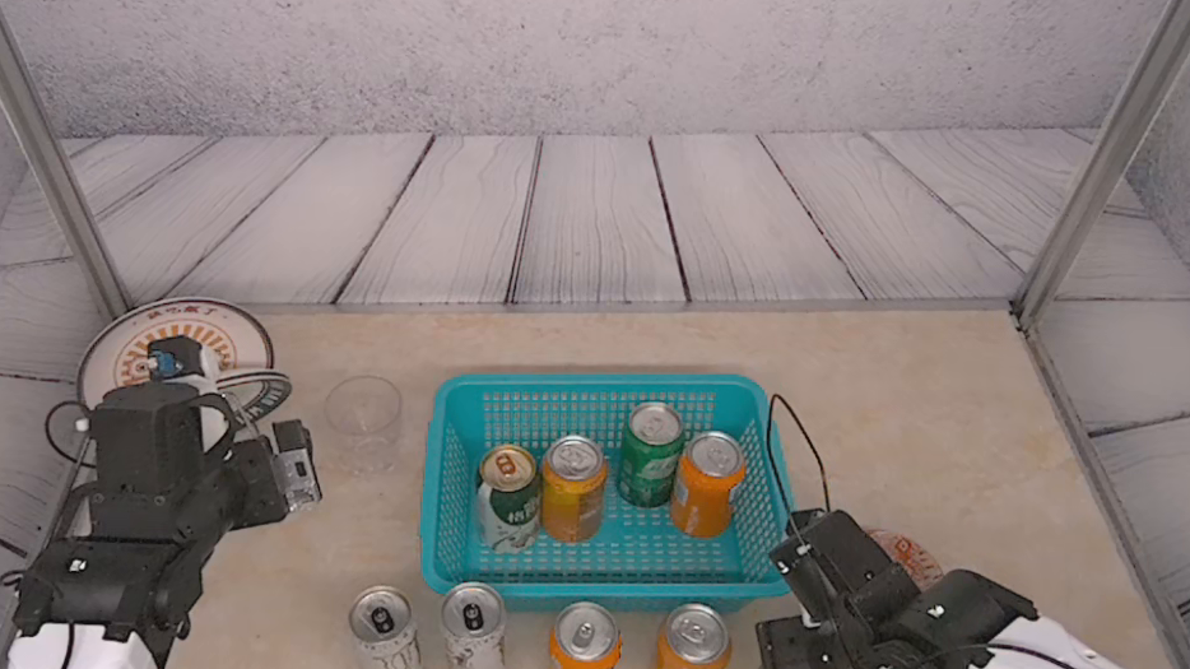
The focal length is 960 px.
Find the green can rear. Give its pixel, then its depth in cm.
(651, 450), 96.4 cm
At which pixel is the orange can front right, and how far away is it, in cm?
(691, 654), 82.2 cm
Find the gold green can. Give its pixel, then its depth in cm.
(508, 530), 96.2 cm
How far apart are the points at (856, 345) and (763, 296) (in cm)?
13.9
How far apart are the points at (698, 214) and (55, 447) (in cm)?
78.2
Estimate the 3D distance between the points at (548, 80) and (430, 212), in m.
0.223
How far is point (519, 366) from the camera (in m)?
1.177
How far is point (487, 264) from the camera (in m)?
1.214
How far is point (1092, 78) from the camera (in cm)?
102.7
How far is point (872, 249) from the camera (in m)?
1.205
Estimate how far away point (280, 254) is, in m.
1.208
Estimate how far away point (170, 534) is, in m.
0.571
